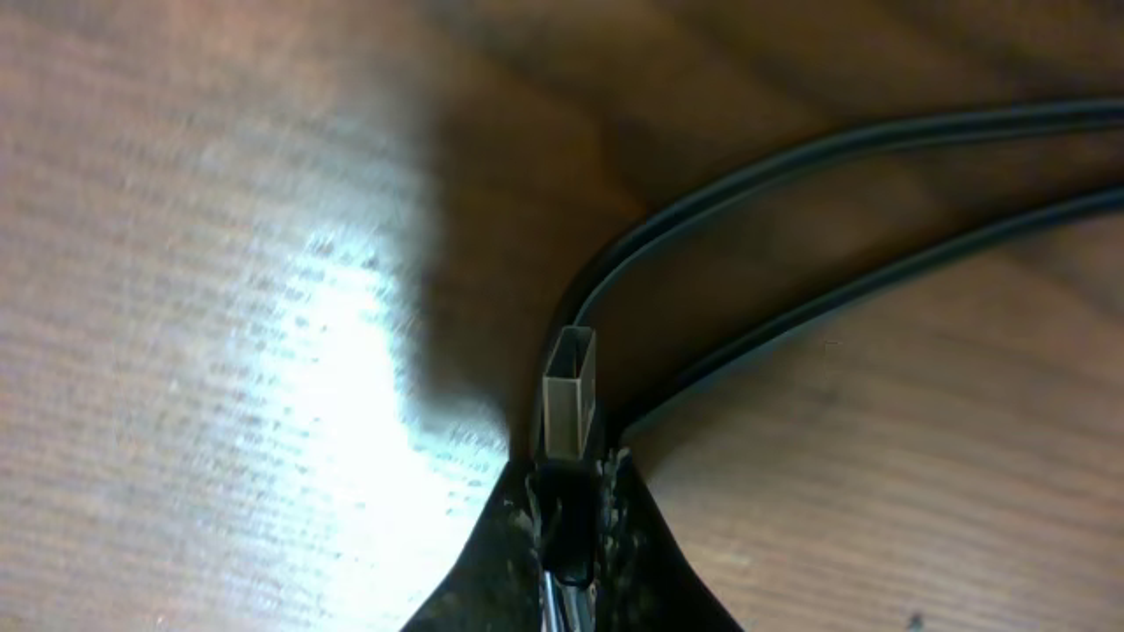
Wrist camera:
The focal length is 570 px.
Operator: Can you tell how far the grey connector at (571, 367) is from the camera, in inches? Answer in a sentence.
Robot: The grey connector at (571, 367) lies at roughly 3.1 inches from the camera.
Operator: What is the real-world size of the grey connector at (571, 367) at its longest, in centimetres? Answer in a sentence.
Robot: Measured end to end, the grey connector at (571, 367) is approximately 1.9 centimetres.
